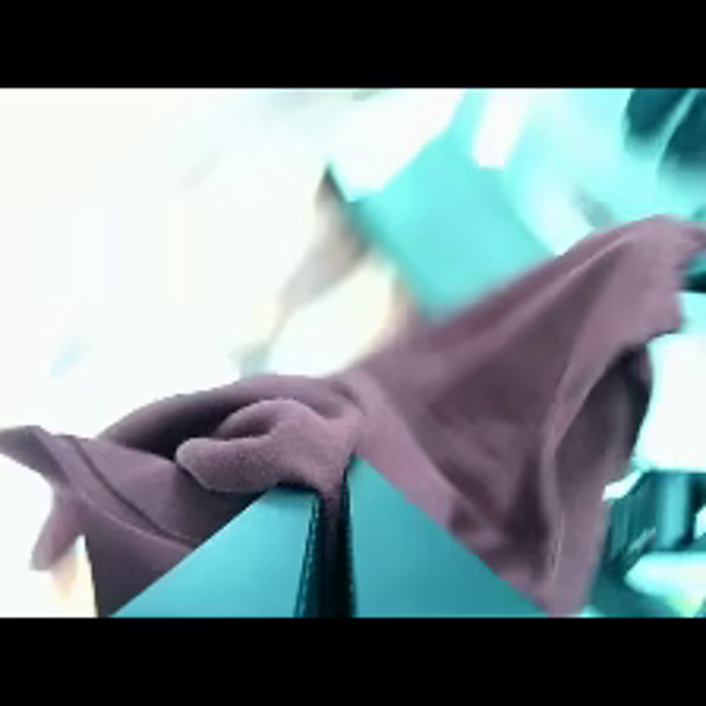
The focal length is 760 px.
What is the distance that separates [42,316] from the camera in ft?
2.227

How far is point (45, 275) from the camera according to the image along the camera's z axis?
0.690 meters

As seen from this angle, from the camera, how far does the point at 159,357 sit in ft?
2.255

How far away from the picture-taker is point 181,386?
67.8cm

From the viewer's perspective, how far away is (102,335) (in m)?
0.689

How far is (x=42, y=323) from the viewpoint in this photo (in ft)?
2.220

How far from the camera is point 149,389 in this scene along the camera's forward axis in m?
0.670

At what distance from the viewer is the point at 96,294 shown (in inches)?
27.63

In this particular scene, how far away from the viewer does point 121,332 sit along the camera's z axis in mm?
694
